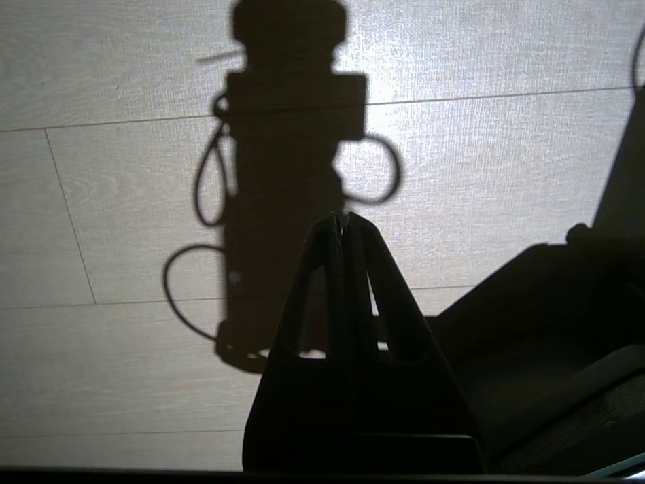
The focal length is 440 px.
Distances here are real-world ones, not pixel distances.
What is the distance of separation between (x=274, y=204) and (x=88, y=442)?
427mm

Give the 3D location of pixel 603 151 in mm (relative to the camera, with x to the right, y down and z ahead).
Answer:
(269, -87, 436)

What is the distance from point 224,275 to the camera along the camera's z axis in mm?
480

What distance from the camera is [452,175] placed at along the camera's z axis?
0.44 metres

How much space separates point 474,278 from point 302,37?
0.983 feet

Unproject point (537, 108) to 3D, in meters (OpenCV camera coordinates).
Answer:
(0.199, -0.124, 0.420)

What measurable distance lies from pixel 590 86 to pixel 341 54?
0.749ft

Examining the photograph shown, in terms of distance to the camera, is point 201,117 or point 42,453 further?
point 42,453

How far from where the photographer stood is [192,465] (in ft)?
1.96

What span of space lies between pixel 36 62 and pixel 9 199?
5.67 inches

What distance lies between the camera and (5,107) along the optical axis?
0.41 m

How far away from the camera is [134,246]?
46.4 cm

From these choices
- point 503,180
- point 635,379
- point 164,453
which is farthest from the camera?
point 164,453

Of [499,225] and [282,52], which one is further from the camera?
[499,225]

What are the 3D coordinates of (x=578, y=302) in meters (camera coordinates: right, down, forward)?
(0.280, 0.067, 0.496)

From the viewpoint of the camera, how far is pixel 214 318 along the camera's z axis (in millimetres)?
500

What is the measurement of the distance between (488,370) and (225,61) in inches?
16.16

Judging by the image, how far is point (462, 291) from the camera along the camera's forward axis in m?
0.49

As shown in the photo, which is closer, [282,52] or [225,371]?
[282,52]

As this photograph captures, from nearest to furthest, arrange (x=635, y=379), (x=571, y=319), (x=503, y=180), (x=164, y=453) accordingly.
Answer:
(x=635, y=379) → (x=503, y=180) → (x=571, y=319) → (x=164, y=453)

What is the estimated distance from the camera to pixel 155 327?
0.50 meters

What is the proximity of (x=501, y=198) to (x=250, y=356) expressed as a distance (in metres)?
0.33

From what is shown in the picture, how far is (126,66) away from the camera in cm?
39.7
